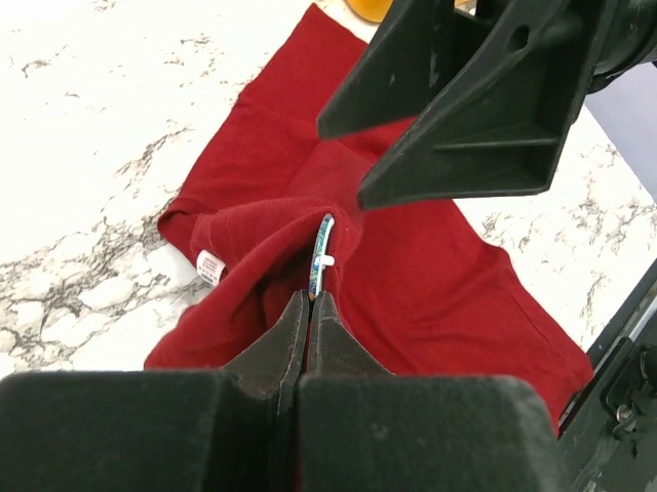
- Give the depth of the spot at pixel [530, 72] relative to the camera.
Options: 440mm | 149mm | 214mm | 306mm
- 149mm
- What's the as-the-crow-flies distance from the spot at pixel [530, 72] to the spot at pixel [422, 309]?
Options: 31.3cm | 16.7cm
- 31.3cm
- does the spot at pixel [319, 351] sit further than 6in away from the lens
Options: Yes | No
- No
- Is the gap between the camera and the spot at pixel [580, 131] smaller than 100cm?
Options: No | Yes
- Yes
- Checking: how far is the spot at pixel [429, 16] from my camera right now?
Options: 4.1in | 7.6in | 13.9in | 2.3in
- 7.6in
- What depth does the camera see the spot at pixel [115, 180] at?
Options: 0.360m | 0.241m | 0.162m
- 0.360m
